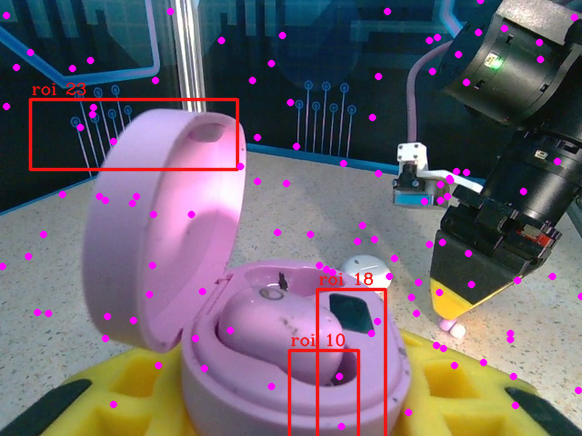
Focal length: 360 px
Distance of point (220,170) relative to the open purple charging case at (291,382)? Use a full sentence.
The 3D distance between the open purple charging case at (291,382) and point (220,170) comes to 5.4 centimeters.
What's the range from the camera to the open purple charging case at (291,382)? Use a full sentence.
The image puts the open purple charging case at (291,382) at a depth of 4.8 centimeters.
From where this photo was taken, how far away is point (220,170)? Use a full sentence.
From where the picture was taken, point (220,170) is about 8.6 centimeters away.
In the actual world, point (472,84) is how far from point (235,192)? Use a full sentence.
distance from point (472,84) to point (235,192) is roughly 20.2 centimeters
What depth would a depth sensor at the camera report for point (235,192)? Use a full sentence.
Point (235,192) has a depth from the camera of 9.2 centimeters.
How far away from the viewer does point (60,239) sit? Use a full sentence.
Seen from the camera, point (60,239) lies at a depth of 41.6 centimeters.
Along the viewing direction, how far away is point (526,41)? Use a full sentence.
From where the picture was taken, point (526,41) is about 21.3 centimeters away.
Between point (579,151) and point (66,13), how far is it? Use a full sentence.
The Euclidean distance from point (66,13) to point (579,151) measures 66.6 centimeters.
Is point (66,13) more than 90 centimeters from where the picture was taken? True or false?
false
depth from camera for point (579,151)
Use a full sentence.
Measured from the camera, point (579,151) is 22.9 centimeters away.
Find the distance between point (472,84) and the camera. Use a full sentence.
From the lens, point (472,84) is about 22.5 centimeters away.
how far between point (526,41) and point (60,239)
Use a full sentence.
The vector from point (526,41) to point (60,239) has a length of 48.2 centimeters.
